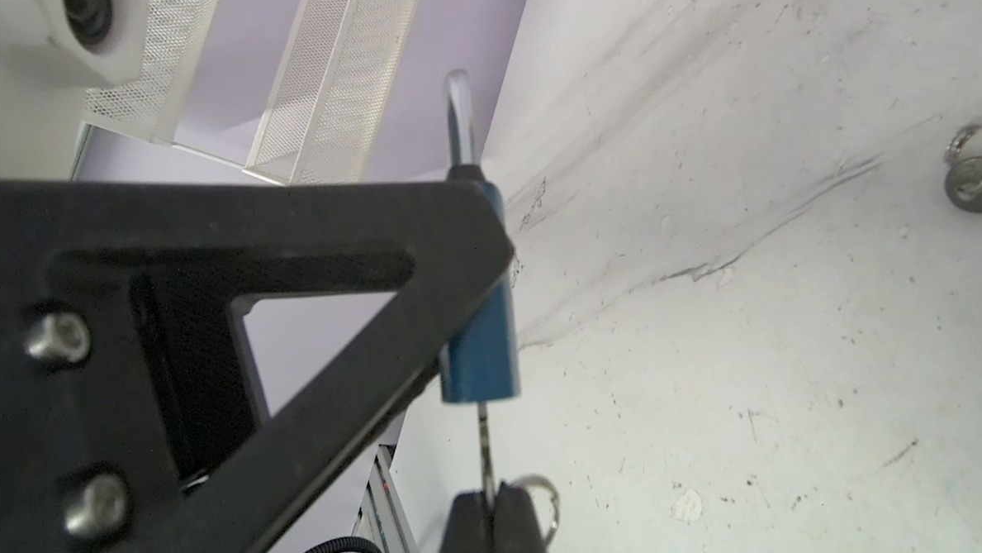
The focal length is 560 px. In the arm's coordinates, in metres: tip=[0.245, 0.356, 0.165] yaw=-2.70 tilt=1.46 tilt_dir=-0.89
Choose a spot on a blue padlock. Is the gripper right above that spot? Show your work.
Blue padlock: at (481, 321)
Going straight down, the gripper lands at: (480, 517)
Error right in the image ≈ 0.023 m
Error up in the image ≈ 0.019 m
Image right, in the arm's axes = (cos(yaw), sin(yaw)) = (cos(-2.70), sin(-2.70)) = (-0.904, -0.427)
Image up, in the arm's axes = (-sin(yaw), cos(yaw)) = (0.427, -0.904)
Move = error right · image right + error up · image up = 0.023 · (-0.904, -0.427) + 0.019 · (0.427, -0.904) = (-0.013, -0.027) m
New position = tip + move = (0.245, 0.356) + (-0.013, -0.027) = (0.232, 0.329) m
Distance to move = √((-0.013)² + (-0.027)²) = 0.030 m
Lined up (within 0.02 m)? 0.030 ≥ 0.02, so no
